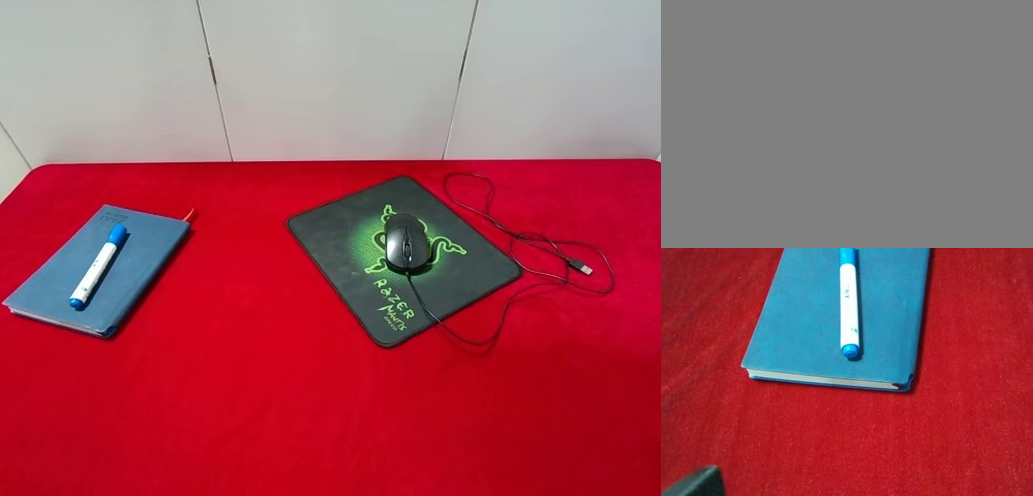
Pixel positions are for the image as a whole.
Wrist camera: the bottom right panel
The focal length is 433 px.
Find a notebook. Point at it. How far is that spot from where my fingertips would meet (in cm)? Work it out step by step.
Where the fingertips would meet: at (901, 492), depth ≈ 12.4 cm
Notebook: at (800, 319), depth ≈ 40.9 cm
Ahead = object depth − fingertip depth = 40.9 − 12.4 = 28.5 cm
Right of the fingertips ≈ -8.7 cm
Down from the fingertips ≈ -9.3 cm
Straight-line distance = √(ahead² + right² + down²) = √(28.5² + (-8.7)² + (-9.3)²) = 31.2 cm
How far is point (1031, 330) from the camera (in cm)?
41.4
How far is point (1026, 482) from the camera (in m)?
0.338
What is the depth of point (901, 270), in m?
0.440
